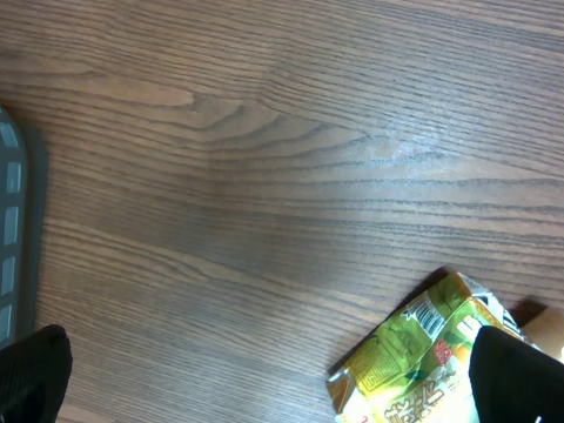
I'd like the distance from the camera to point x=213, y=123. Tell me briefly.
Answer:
Along the camera's viewing axis, point x=213, y=123 is 289mm out.
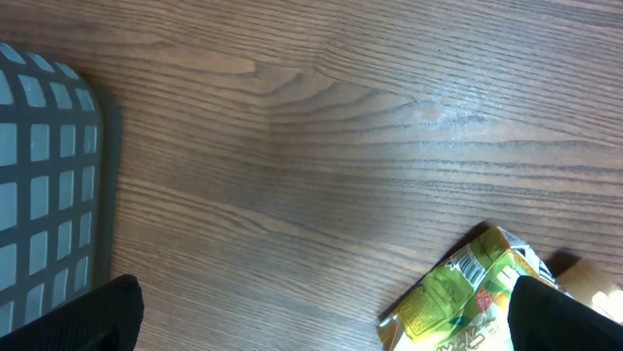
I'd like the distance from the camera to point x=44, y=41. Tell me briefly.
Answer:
Along the camera's viewing axis, point x=44, y=41 is 316mm out.
